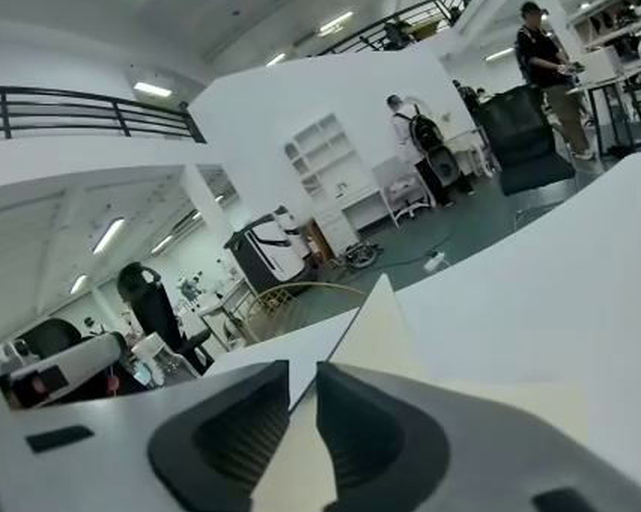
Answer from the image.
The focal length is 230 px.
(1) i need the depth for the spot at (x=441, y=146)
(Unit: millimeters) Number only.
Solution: 2425
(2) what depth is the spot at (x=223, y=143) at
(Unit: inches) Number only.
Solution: 137.4
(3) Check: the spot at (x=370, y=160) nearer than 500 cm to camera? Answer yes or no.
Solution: yes
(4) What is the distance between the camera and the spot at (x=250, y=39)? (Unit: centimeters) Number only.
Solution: 493.8
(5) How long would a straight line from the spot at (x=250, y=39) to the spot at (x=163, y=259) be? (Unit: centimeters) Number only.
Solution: 769.8
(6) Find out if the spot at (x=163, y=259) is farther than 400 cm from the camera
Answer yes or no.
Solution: yes
